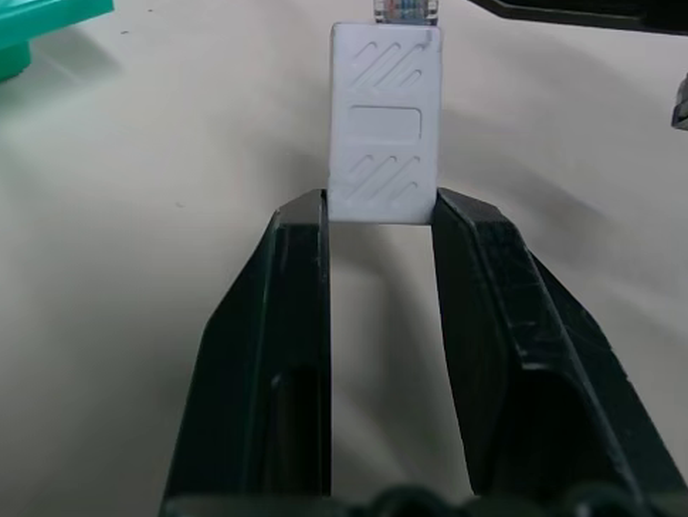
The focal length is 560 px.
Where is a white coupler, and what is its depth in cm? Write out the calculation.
Pixel: (383, 124)
Opposite edges: (383, 222), (387, 24)
Apparent size = √((387 - 383)² + (222 - 24)²) = 198 px
True size ≈ 3.4 cm
Distance from the camera = focal length · true size / apparent size = 560 · 3.4 / 198 = 9.6 cm
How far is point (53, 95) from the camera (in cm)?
16.0
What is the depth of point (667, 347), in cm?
12.0
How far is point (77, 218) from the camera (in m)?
0.126
